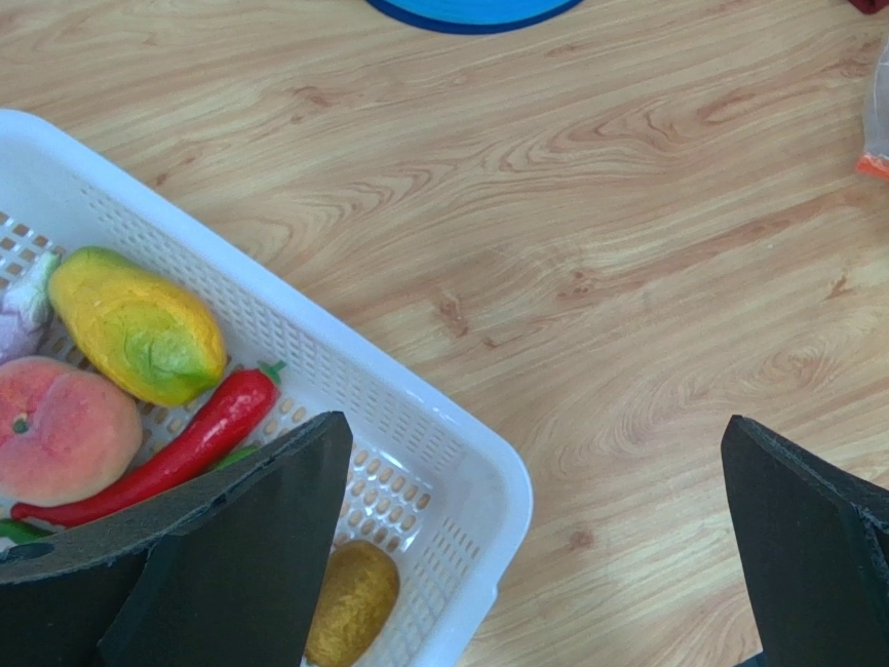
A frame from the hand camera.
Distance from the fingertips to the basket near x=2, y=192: 0.362 meters.
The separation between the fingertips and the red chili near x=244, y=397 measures 0.290 meters.
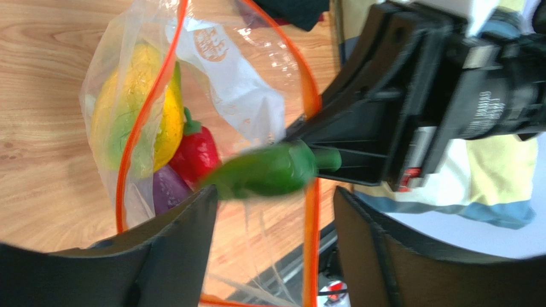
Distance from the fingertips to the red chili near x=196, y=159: 0.154 meters.
